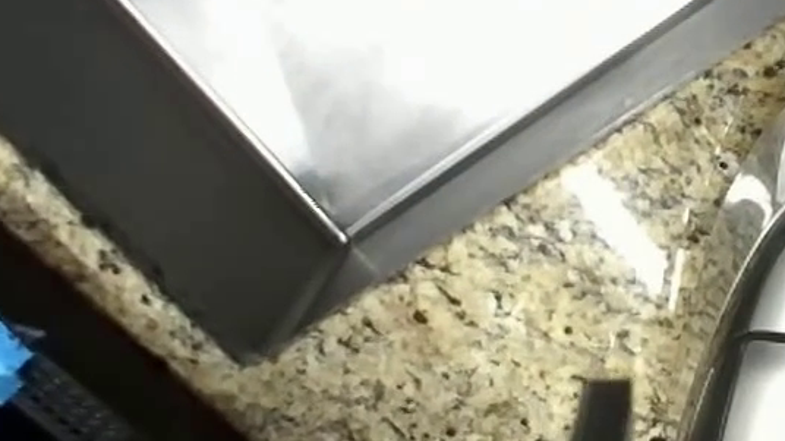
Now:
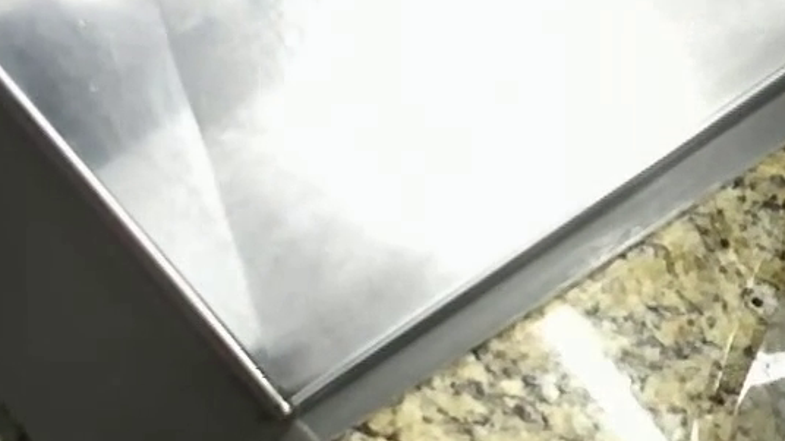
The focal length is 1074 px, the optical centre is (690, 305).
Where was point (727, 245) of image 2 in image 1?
[699, 122]
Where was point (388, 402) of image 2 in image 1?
[440, 241]
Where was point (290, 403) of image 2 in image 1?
[346, 234]
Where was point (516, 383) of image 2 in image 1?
[539, 227]
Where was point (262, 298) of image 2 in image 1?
[318, 149]
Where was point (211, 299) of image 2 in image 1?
[277, 151]
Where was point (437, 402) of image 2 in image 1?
[478, 242]
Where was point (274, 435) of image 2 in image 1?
[337, 261]
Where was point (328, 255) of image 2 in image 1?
[371, 112]
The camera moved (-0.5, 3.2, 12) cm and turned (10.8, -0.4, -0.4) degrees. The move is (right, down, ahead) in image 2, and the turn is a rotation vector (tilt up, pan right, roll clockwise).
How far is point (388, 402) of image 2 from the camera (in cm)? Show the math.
Match in image 1: (440, 241)
Lens distortion: small
Without the rotation = (440, 241) rotated by (-10.8, 0.4, 0.4) degrees = (446, 442)
Shift in x = 446 - 388 = 58 px
Pixels from centre = 446 - 690 = -244 px
Depth = (focal length × move right - pixels from centre × move ahead) / shift = (1074 × (-0.5) - (-244) × 12) / 58 = (-537 - (-2928)) / 58 = 2391 / 58 = 41.2 cm
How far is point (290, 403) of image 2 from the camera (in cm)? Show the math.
Match in image 1: (346, 234)
Lens distortion: small
Without the rotation = (346, 234) rotated by (-10.8, 0.4, 0.4) degrees = (352, 435)
Shift in x = 352 - 290 = 62 px
Pixels from centre = 352 - 690 = -338 px
Depth = (focal length × move right - pixels from centre × move ahead) / shift = (1074 × (-0.5) - (-338) × 12) / 62 = (-537 - (-4056)) / 62 = 3519 / 62 = 56.8 cm
